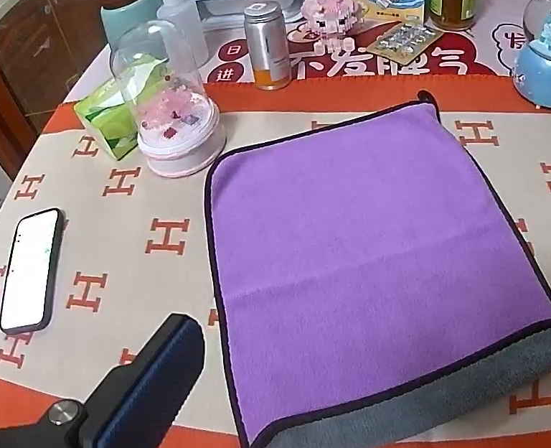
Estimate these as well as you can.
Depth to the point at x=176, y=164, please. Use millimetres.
506 mm
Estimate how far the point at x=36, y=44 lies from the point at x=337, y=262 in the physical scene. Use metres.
1.11 m
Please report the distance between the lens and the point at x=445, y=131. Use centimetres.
46 cm
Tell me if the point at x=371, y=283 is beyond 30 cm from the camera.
yep
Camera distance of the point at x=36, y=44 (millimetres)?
1037 mm
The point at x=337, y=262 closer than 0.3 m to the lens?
nope
